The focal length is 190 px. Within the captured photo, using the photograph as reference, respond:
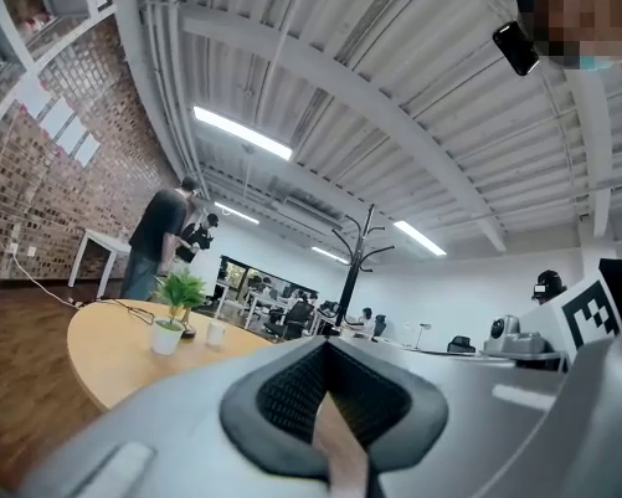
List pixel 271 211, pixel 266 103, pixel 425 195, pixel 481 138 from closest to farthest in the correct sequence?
pixel 481 138 → pixel 266 103 → pixel 425 195 → pixel 271 211

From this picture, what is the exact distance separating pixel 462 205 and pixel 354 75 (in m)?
1.99

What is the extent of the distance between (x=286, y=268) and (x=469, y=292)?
14.465ft

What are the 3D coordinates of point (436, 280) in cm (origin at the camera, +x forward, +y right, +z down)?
(356.2, 271.3, 69.2)

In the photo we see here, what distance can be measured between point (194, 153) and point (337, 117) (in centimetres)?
240.3

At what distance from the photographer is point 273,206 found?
4.29 meters

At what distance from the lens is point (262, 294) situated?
4.11m

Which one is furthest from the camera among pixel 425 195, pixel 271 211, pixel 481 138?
pixel 271 211

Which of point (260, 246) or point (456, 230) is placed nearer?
point (456, 230)

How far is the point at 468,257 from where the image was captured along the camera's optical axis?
9.949ft

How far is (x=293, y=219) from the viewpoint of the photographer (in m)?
4.32

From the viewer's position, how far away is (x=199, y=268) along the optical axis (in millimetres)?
729

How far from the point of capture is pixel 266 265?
16.847 ft

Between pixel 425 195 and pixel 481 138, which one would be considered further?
pixel 425 195

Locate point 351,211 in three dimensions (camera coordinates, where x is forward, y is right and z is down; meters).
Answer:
(3.281, 0.733, -0.672)

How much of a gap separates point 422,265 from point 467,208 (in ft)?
7.72

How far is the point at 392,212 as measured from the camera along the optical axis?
3320mm

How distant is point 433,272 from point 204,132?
5.08m

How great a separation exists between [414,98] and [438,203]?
1754 millimetres

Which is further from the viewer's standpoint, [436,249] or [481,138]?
[436,249]

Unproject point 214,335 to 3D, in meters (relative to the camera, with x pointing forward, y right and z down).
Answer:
(0.730, -0.419, 0.371)

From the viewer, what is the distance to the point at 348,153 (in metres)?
2.33

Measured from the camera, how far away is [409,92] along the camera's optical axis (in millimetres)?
1281
